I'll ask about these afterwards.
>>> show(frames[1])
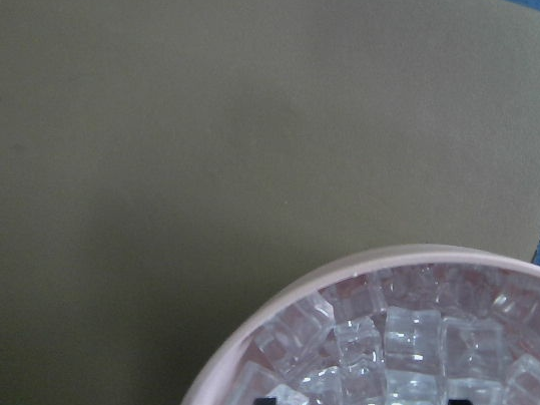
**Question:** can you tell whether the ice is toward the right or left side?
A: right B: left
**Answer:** A

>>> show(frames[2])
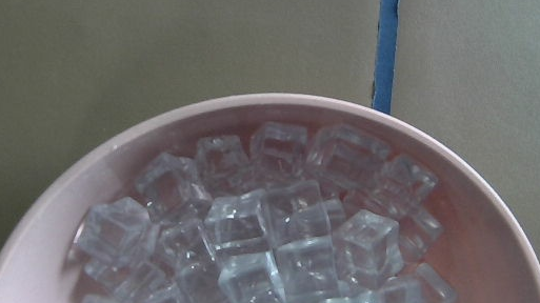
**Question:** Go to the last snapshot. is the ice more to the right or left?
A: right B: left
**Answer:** A

